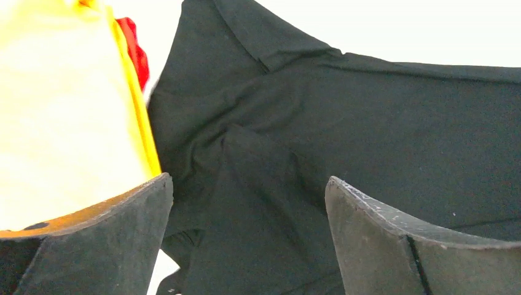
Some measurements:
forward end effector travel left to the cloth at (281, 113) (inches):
5.8
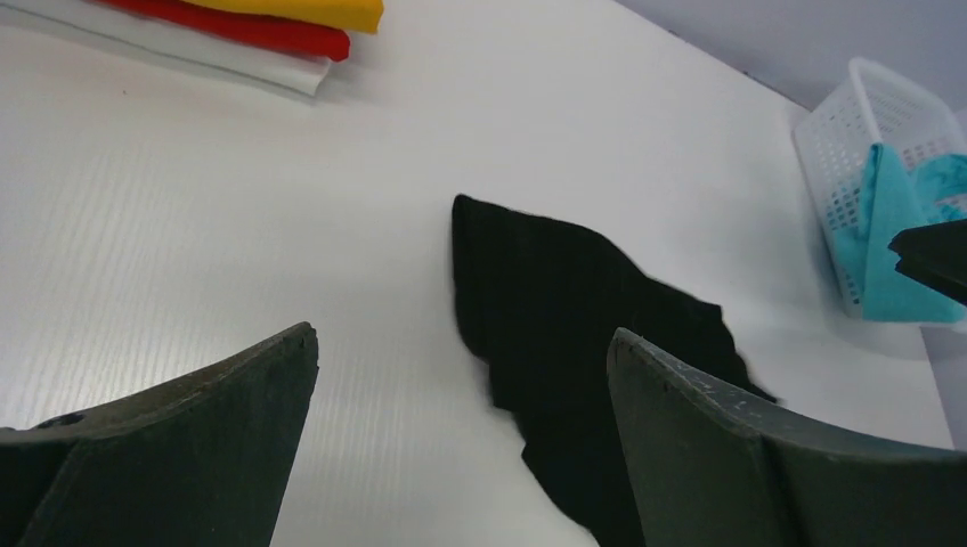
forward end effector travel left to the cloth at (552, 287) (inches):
6.4
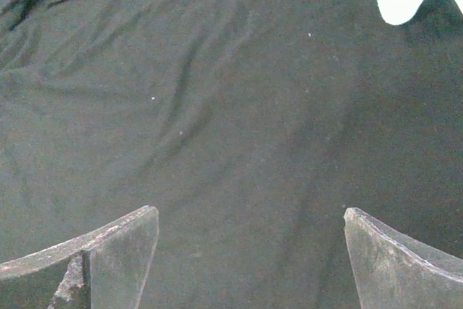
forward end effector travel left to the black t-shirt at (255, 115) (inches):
6.2
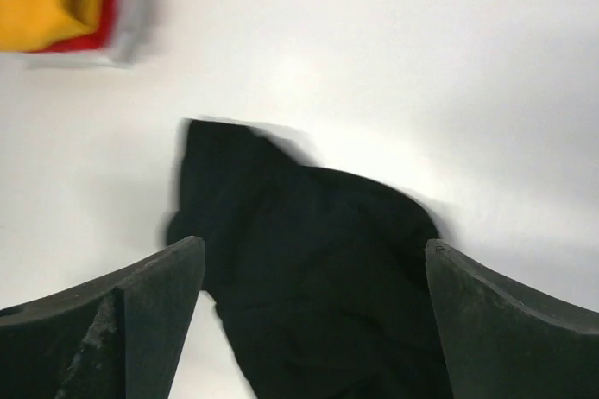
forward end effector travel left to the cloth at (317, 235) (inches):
4.5
